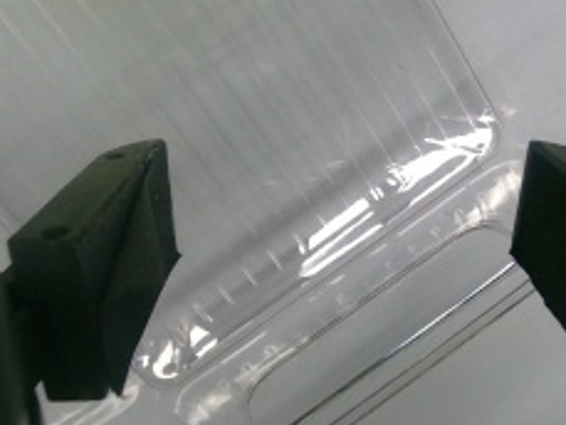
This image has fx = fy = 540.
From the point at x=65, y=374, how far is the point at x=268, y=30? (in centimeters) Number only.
13.3
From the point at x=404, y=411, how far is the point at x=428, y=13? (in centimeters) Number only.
14.5
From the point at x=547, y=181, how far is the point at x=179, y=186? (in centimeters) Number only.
11.1
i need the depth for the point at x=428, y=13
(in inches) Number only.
7.7
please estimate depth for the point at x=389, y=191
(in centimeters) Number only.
18.8
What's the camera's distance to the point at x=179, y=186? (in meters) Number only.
0.172
